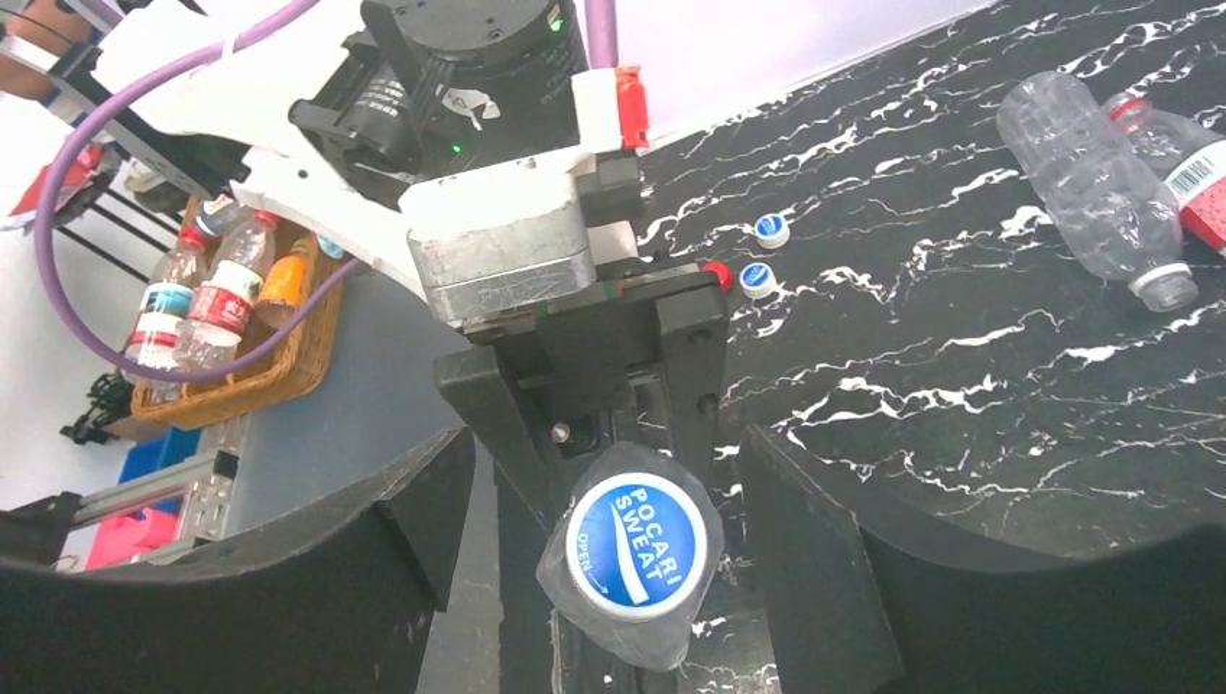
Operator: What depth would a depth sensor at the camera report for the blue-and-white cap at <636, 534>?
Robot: About 5.0 in.
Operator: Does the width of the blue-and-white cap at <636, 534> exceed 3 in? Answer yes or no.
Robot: No.
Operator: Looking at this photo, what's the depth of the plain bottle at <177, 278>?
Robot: About 32.3 in.
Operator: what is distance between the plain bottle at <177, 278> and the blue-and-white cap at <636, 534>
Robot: About 36.0 in.
